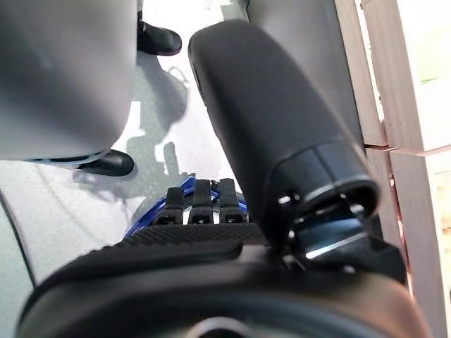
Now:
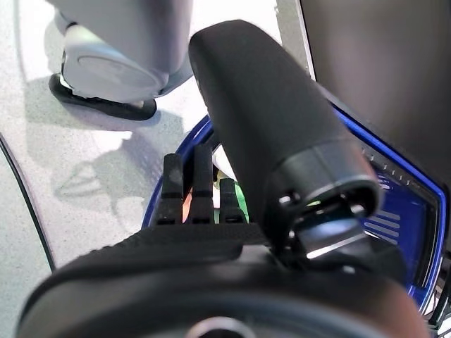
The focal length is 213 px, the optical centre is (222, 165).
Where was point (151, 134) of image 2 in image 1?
[127, 192]
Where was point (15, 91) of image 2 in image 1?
[14, 163]
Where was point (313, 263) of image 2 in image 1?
on the gripper
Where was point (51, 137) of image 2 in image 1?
[41, 198]
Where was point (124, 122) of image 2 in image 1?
[104, 183]
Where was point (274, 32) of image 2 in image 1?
hidden
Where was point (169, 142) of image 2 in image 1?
[143, 198]
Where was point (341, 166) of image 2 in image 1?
on the gripper
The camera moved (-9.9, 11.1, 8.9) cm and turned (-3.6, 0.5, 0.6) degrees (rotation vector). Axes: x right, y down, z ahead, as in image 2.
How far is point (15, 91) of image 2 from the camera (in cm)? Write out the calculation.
In image 1: (14, 163)
Lens distortion: small
Corrected for the turn = (14, 163) rotated by (3.6, -0.5, -0.6) degrees = (10, 152)
Disparity in y = 152 - 91 = 61 px
Pixels from centre = 152 - 165 = -13 px
Depth = (focal length × move down - pixels from centre × move ahead) / disparity = (213 × 11.1 - (-13) × 8.9) / 61 = (2364.3 - (-115.7)) / 61 = 2480 / 61 = 40.7 cm
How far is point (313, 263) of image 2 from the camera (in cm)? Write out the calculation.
In image 1: it moves with the camera, so can't triangulate
Estimated depth ≈ 5.1 cm
